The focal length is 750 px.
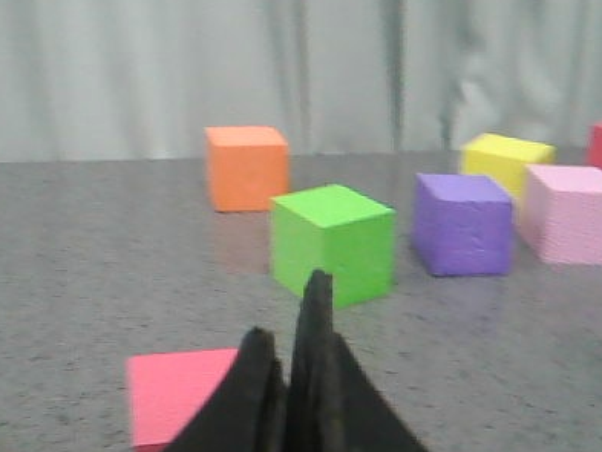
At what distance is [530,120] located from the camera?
885 mm

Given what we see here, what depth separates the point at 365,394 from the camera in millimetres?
93

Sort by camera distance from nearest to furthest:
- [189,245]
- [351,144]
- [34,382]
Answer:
1. [34,382]
2. [189,245]
3. [351,144]

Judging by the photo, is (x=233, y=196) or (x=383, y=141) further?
(x=383, y=141)

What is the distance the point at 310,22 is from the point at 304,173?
15.4 cm

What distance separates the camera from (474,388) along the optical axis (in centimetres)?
42.4

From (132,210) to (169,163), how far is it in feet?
0.45

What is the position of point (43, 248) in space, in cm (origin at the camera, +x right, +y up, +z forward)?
(-19.5, -1.7, 57.2)

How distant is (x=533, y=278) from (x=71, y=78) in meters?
0.48

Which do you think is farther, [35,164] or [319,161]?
[319,161]

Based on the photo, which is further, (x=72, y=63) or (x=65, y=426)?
(x=72, y=63)

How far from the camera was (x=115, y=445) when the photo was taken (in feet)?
1.20

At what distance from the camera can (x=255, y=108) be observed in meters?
0.80

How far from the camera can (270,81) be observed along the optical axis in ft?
2.60

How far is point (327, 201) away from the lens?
0.52 m

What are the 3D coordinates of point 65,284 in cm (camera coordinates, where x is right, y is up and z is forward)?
(-16.2, -4.0, 51.8)

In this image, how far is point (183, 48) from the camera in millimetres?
758

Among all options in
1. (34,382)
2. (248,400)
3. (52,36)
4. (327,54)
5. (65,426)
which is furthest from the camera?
(327,54)

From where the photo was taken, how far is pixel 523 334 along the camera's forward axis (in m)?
0.48

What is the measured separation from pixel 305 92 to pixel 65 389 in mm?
478

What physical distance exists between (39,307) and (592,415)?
1.110ft

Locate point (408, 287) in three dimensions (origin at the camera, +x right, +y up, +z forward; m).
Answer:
(0.077, -0.044, 0.536)

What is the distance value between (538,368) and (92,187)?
0.44 m
